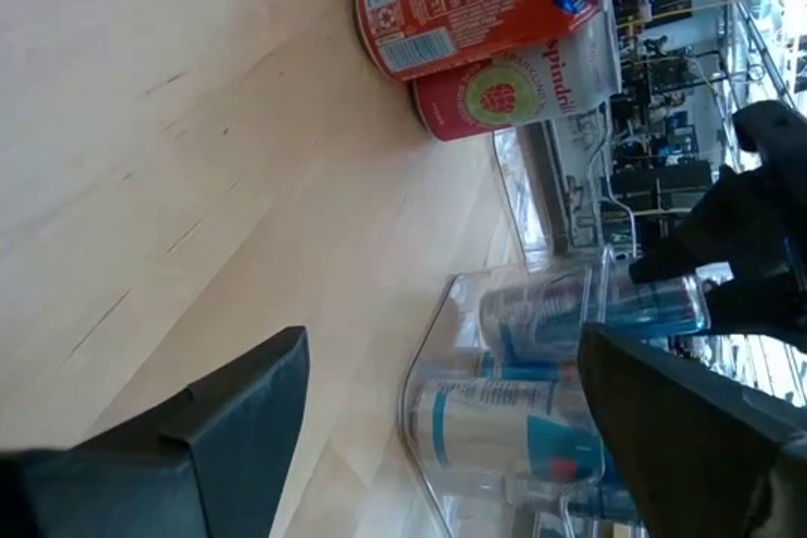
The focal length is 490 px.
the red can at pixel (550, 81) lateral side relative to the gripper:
right
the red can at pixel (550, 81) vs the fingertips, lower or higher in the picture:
higher
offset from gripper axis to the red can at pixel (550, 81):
8.0 cm to the right / 5.7 cm up
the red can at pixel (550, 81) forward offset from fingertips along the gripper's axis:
20.2 cm
